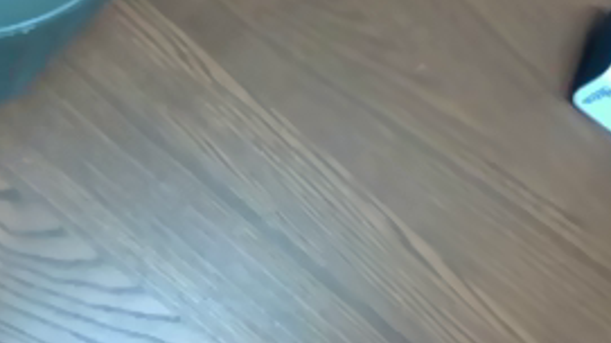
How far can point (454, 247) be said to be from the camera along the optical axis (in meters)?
0.591

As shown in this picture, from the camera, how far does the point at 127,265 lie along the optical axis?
0.488 metres

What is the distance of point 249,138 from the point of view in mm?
541

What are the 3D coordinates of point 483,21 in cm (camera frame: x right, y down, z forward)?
(16.1, -13.5, 65.4)

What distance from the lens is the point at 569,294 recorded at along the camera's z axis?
2.059ft

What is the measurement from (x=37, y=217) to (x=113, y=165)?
0.059 metres

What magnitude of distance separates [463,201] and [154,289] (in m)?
0.263

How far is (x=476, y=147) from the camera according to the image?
0.622m

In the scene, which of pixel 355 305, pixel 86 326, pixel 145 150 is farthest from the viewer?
pixel 355 305

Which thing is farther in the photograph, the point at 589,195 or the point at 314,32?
the point at 589,195

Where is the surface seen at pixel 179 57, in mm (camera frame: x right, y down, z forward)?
(-90, -82, 533)

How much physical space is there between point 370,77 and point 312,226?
0.444 ft

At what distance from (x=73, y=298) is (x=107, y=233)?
0.153 ft

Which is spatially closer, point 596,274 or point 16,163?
point 16,163

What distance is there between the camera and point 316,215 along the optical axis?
54.9 centimetres

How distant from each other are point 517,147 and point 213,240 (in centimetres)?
28.9

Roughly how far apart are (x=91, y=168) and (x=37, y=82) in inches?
2.61

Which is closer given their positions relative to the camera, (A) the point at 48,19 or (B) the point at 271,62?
(A) the point at 48,19

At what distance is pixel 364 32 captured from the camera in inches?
23.67

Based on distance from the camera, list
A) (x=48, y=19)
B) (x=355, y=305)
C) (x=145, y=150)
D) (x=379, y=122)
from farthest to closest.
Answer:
(x=379, y=122) → (x=355, y=305) → (x=145, y=150) → (x=48, y=19)

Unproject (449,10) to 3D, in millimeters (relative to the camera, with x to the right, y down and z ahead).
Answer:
(128, -142, 641)

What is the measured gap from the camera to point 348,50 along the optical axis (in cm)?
59.2

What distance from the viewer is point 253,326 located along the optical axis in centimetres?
51.2
